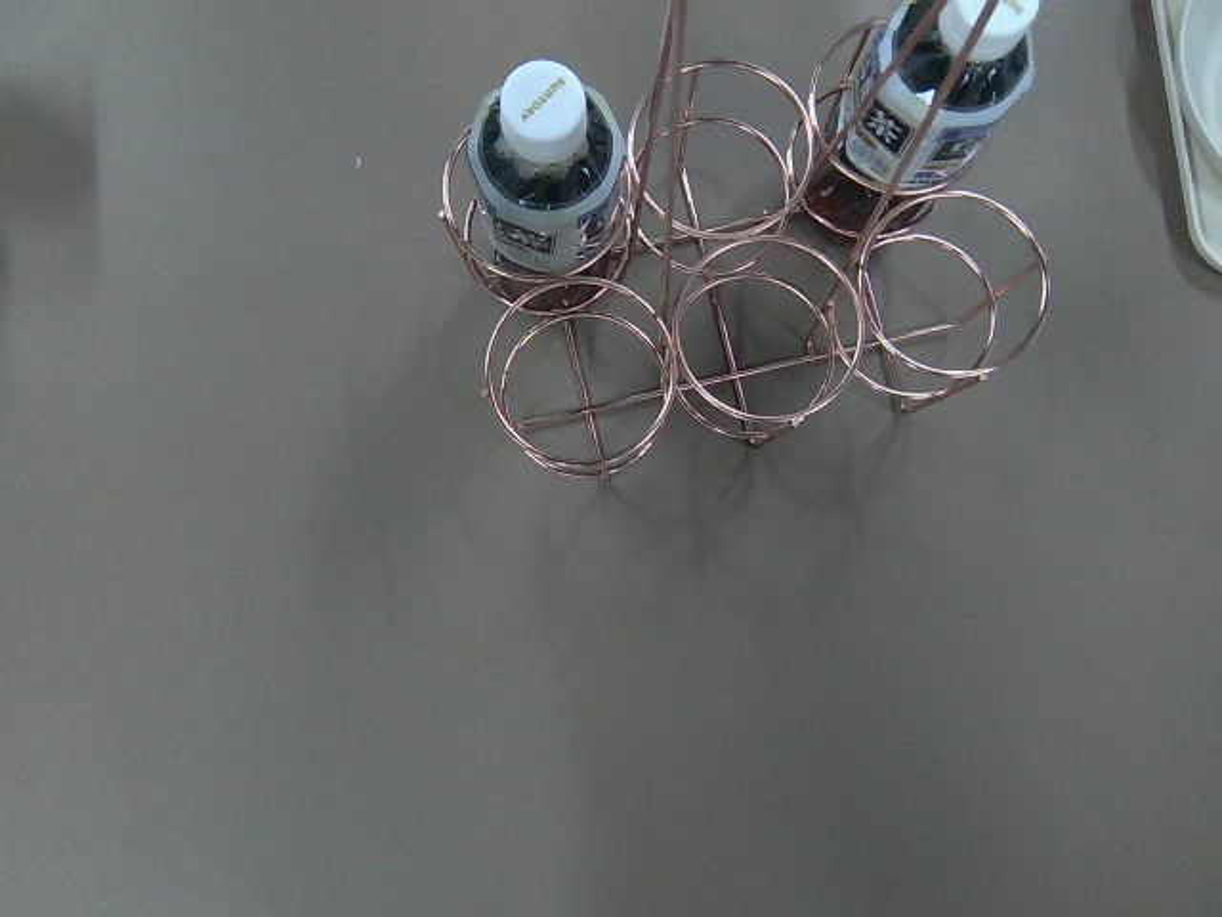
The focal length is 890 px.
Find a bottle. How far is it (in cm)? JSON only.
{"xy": [545, 148], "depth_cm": 30.9}
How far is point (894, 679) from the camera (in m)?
0.492
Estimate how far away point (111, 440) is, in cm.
50.4
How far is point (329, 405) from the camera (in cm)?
50.7
